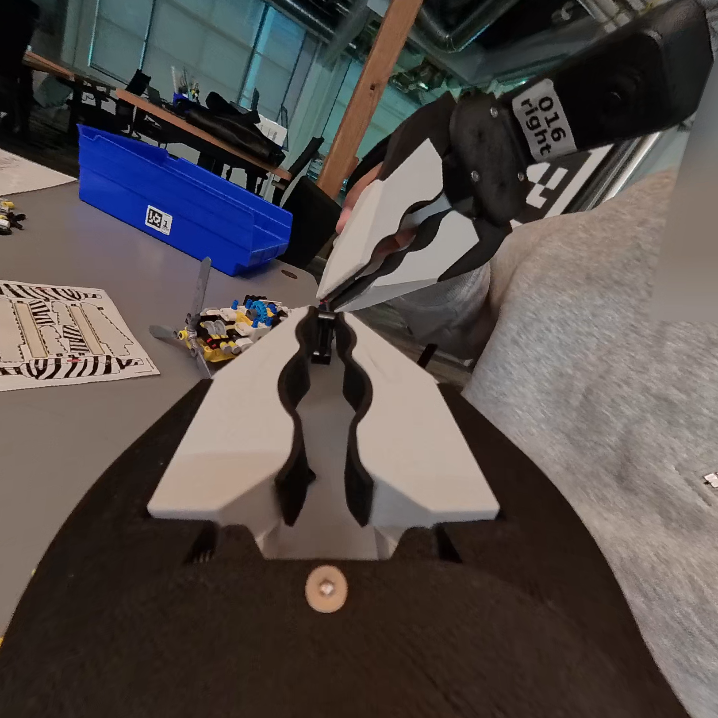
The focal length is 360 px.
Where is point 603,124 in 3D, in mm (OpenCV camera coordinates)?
(115, -111, 174)

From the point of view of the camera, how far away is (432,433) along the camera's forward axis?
0.268 ft

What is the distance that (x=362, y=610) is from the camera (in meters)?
0.050

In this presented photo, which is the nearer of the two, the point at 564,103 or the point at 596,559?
the point at 596,559

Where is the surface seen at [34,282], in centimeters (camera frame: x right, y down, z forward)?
(-29.2, -6.9, 29.5)

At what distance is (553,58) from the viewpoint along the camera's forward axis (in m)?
2.826

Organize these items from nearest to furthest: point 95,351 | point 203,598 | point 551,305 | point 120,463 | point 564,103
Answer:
point 203,598 < point 120,463 < point 564,103 < point 95,351 < point 551,305

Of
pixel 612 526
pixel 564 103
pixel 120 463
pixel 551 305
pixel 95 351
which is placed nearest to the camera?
pixel 120 463

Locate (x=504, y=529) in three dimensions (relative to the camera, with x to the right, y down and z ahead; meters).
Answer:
(0.025, 0.029, 0.065)

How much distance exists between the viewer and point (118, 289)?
1.148ft

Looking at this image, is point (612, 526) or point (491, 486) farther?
point (612, 526)

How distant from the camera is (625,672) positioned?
5.0 centimetres

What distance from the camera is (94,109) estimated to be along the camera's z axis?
3372mm

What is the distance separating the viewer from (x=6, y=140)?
192.4 centimetres

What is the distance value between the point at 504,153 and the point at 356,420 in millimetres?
199

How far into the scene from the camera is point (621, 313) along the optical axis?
274mm

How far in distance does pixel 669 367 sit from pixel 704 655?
150mm

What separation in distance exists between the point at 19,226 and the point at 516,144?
0.484m

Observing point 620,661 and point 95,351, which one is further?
point 95,351

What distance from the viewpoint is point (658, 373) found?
0.808 feet

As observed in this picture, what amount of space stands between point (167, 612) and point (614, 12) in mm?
3438

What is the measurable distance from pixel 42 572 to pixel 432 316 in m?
0.374

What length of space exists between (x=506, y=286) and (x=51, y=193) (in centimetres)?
63.2
